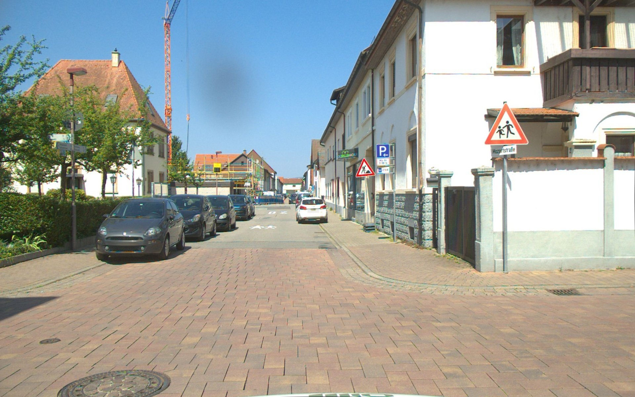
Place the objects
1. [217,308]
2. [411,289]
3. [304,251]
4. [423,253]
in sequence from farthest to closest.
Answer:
1. [304,251]
2. [423,253]
3. [411,289]
4. [217,308]

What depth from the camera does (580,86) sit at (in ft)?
42.3

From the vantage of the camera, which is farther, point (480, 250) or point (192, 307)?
point (480, 250)

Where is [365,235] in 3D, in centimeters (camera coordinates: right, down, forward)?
(163, 147, 2047)

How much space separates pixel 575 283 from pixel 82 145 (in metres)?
14.7

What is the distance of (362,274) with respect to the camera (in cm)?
1080

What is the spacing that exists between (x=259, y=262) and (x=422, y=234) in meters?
4.62

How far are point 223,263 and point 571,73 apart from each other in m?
9.53

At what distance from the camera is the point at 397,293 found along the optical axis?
8.33 metres

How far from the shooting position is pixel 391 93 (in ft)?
63.8

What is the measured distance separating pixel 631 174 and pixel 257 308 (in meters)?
7.70

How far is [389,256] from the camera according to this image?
13333mm

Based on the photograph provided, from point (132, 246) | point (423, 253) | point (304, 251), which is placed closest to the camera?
point (132, 246)

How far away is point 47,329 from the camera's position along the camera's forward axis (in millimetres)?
6299

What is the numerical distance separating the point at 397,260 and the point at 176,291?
18.2 ft

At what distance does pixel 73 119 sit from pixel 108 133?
4913 millimetres

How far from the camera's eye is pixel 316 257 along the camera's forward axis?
547 inches

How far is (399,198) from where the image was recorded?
1785 cm

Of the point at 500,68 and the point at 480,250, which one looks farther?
the point at 500,68

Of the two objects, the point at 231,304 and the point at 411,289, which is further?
the point at 411,289

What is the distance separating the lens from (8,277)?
34.3ft

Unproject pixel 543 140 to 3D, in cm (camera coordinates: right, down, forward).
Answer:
(596, -140, 1441)

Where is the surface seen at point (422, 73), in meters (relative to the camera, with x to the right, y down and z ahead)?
(2.71, -3.14, 14.46)
